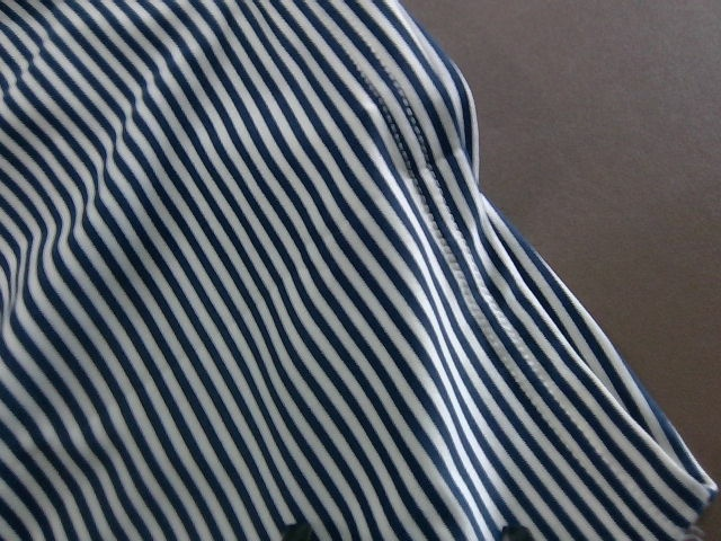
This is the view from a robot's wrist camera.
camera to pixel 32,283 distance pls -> about 0.17 m
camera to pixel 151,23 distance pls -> about 0.18 m
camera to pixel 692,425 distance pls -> about 0.16 m
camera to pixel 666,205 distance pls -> about 0.17 m
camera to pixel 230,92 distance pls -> about 0.18 m
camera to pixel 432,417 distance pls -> about 0.16 m
